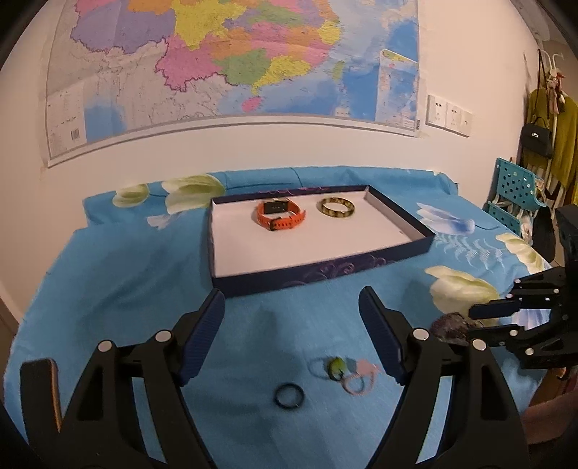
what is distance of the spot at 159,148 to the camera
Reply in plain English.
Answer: It's roughly 0.347 m from the lens.
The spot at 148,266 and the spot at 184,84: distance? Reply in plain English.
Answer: Around 0.315 m.
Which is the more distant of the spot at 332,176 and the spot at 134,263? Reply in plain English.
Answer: The spot at 332,176 is the more distant one.
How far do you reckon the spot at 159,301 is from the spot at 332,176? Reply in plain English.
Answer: I get 0.393 m.
